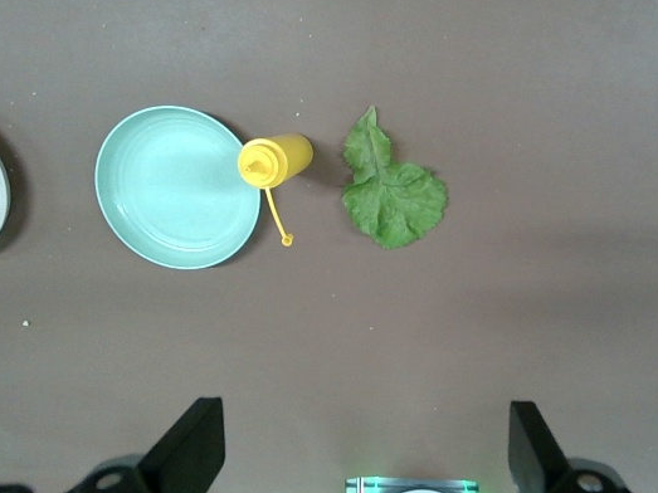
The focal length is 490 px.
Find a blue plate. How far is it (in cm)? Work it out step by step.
Pixel: (178, 201)
Opposite edges: (146, 110), (205, 266)
Apparent size = √((205 − 146)² + (266 − 110)²) = 167 px
Physical size ≈ 19.7 cm
Distance from the camera = focal length × physical size ÷ apparent size = 490 × 19.7 ÷ 167 = 57.8 cm
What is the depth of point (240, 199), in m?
0.598
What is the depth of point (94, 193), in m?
0.608
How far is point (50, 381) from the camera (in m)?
0.679
